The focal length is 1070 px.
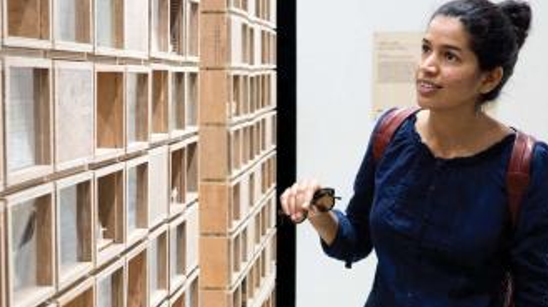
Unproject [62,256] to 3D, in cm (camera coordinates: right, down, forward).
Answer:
(-32, 16, 163)

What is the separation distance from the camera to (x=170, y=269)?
2320 mm

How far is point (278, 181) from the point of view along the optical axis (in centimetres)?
577

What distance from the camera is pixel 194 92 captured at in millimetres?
2681

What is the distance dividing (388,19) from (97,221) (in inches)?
166

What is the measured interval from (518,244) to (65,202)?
2.72ft

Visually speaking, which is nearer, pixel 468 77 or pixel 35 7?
pixel 35 7

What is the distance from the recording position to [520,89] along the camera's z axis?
573 centimetres

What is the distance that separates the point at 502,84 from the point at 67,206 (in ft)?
2.80

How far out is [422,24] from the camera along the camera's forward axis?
19.1 feet

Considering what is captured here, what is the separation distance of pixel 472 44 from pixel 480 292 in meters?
0.45

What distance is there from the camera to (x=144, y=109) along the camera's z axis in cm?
208

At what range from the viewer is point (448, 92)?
1.97m

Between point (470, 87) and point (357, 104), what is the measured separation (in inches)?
151

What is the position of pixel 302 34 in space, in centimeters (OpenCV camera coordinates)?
(15, -63, 582)

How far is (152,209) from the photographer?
2.13 metres

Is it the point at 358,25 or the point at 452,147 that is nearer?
the point at 452,147

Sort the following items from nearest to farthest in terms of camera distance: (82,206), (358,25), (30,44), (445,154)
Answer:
1. (30,44)
2. (82,206)
3. (445,154)
4. (358,25)

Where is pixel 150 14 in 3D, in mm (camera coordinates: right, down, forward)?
(-243, -273, 2131)

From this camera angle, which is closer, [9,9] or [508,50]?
[9,9]

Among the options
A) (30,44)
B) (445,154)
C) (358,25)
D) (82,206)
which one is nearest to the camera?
(30,44)

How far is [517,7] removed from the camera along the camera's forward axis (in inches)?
81.6

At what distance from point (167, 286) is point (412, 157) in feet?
1.99
